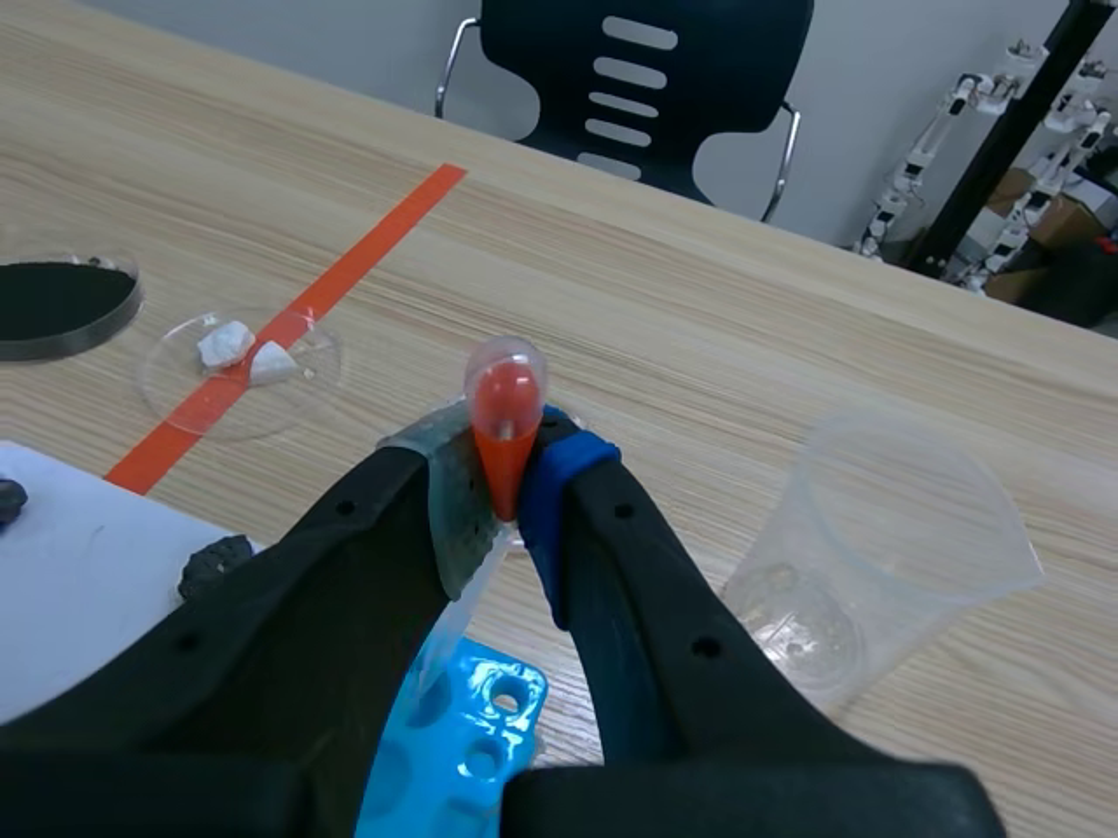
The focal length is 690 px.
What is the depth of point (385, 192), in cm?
45.4
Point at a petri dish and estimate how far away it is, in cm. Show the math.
Position in the image: (196, 400)
Edges: (138, 374), (341, 374)
Apparent size = 341 - 138 = 203 px
Physical size ~ 9.1 cm
Distance from the camera = focal length * physical size / apparent size = 690 * 9.1 / 203 = 30.9 cm
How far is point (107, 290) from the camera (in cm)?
34.2
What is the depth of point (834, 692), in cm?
25.2
